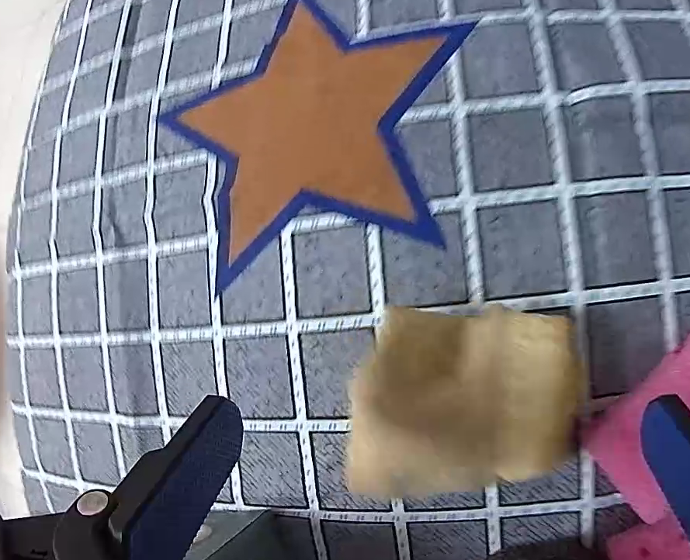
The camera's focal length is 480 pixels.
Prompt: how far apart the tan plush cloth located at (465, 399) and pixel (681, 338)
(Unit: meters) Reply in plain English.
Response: approx 0.091 meters

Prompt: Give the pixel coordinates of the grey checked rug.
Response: (608, 61)

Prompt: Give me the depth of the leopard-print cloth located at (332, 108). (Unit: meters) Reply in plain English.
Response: This photo doesn't show any leopard-print cloth.

